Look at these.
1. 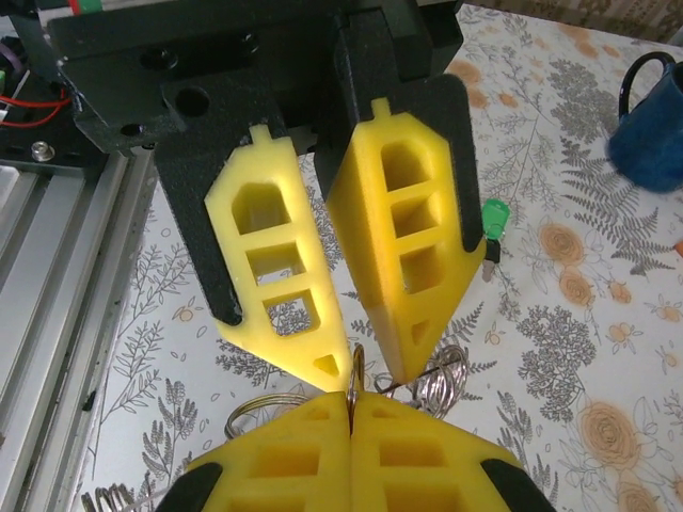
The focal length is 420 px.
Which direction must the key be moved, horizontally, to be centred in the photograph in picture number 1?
left
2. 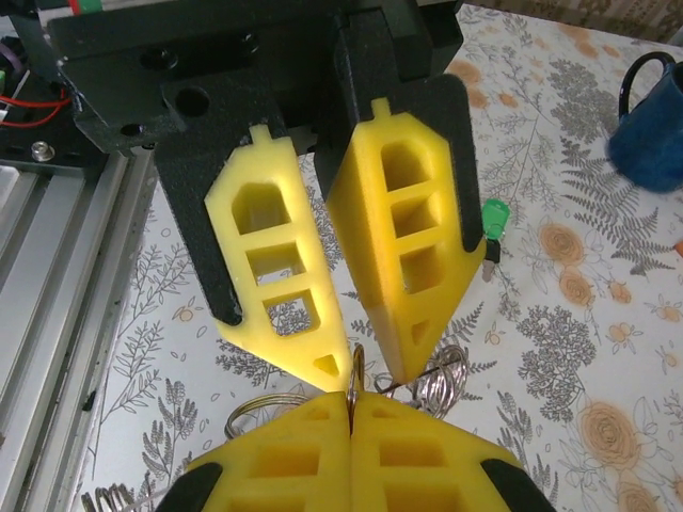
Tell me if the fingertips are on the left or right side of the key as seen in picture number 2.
left
